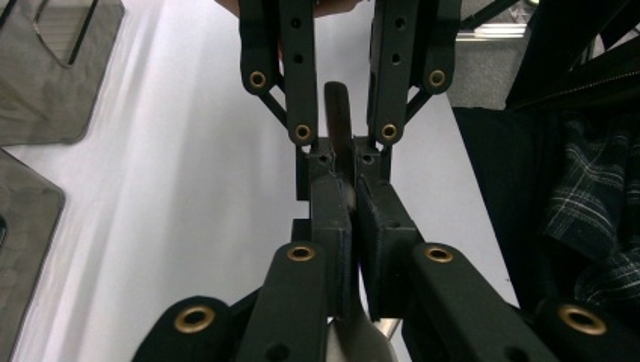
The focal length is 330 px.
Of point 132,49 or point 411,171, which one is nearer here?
point 411,171

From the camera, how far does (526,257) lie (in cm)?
27.7

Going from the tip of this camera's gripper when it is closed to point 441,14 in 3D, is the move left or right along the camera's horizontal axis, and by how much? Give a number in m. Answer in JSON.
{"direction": "right", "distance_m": 0.022}

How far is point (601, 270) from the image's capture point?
23.8 cm

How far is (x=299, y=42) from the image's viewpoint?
0.292 feet

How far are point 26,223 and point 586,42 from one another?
0.519 meters

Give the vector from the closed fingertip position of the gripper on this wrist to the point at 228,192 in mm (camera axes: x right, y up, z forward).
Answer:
(-67, 1, 93)

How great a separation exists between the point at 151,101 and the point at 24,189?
9.8 cm

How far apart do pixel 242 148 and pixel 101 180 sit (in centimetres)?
9.1

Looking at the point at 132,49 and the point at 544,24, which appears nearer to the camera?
the point at 132,49

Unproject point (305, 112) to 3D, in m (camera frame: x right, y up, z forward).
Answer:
(-0.004, 0.021, 0.098)

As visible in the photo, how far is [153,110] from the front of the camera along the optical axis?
236 mm

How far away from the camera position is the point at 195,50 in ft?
0.871

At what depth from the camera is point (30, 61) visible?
0.184 metres

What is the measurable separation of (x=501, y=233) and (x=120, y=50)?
360 millimetres

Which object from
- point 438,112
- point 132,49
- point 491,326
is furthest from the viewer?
point 132,49

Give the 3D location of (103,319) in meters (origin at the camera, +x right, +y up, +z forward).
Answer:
(-0.114, -0.072, 0.170)

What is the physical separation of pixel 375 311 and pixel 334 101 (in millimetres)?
108

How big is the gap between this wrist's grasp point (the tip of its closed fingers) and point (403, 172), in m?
0.113

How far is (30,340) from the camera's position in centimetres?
16.5

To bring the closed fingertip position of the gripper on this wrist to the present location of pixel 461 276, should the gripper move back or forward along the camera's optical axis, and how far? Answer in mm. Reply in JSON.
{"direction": "back", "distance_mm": 51}

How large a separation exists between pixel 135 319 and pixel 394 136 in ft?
0.529

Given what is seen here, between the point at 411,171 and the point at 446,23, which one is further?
the point at 411,171

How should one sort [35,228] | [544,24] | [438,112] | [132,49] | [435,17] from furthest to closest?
[544,24] > [132,49] > [438,112] > [35,228] > [435,17]

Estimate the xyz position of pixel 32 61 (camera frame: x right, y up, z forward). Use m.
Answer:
(-0.164, 0.069, 0.185)

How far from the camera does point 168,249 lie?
18.9 centimetres

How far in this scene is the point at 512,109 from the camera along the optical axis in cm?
42.6
